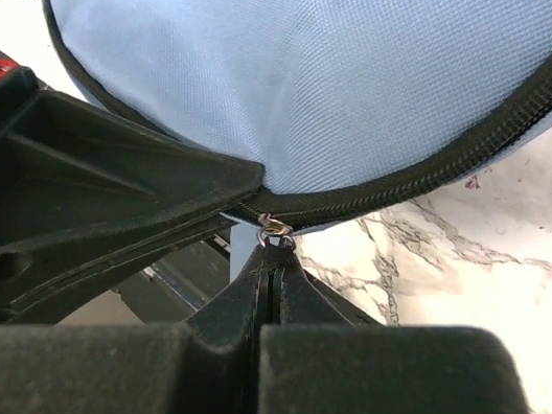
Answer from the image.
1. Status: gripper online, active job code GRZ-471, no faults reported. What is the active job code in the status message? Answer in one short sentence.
The active job code is GRZ-471.
2. does the camera sit more than 7 centimetres from point (418, 79)
yep
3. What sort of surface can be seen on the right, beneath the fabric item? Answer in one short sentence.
It is a white surface with a veined, marble-like look.
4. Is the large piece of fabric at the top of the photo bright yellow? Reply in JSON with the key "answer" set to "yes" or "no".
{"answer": "no"}
5. Depth to the closed zipper at pixel (458, 158), please. Use centimetres. Number only.
11.1
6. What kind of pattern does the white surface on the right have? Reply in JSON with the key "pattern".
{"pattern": "marbled veins"}
